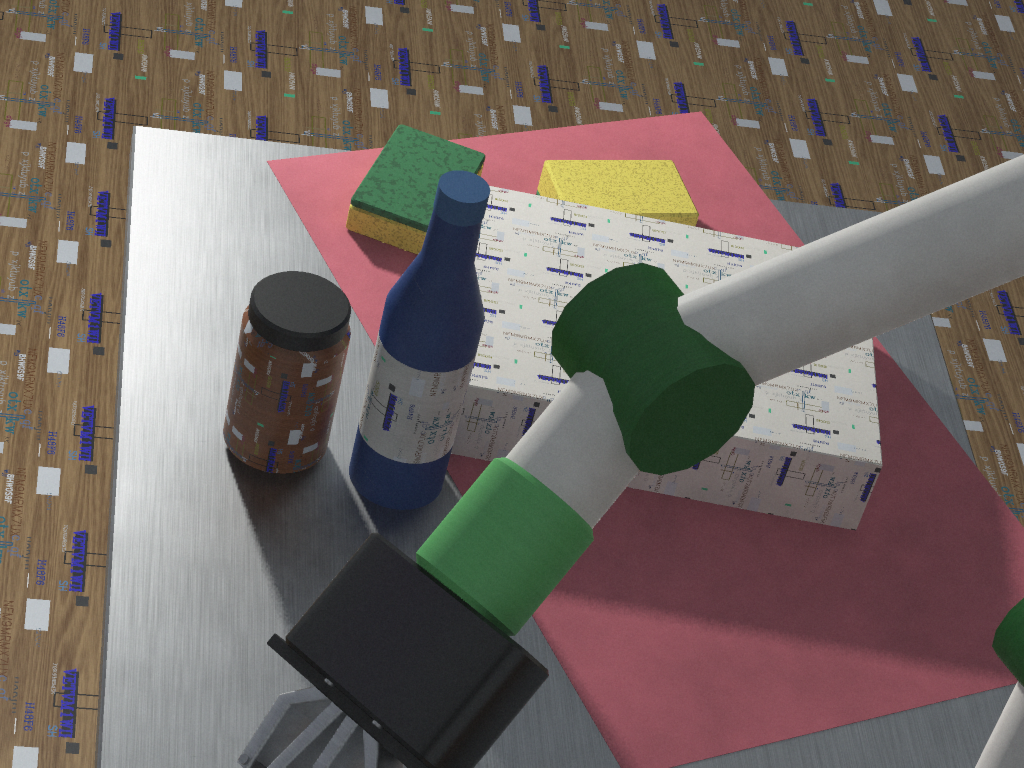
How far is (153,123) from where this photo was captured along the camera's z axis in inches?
131.35

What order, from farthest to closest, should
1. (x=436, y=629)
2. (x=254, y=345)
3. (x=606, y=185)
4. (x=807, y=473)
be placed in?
1. (x=606, y=185)
2. (x=807, y=473)
3. (x=254, y=345)
4. (x=436, y=629)

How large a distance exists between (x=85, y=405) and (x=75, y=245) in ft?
0.943

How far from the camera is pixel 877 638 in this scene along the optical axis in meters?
1.578

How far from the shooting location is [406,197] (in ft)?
5.806

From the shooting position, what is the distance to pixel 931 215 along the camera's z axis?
1066mm

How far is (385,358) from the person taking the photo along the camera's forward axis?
1.514 metres

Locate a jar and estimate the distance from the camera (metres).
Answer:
(287, 372), 1.518 metres

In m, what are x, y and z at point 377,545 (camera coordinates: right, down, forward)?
(-0.058, 0.069, 1.095)

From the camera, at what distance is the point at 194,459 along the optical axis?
1576 mm

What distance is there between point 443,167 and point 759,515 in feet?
1.167

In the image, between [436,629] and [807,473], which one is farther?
[807,473]

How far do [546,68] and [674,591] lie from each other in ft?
6.967

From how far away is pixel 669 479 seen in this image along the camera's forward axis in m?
1.628

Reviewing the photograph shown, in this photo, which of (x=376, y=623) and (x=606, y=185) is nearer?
(x=376, y=623)

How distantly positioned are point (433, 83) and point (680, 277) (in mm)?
1867

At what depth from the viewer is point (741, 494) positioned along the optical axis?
1.633m

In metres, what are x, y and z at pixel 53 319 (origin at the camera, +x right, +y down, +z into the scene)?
(-0.542, -0.076, 3.013)
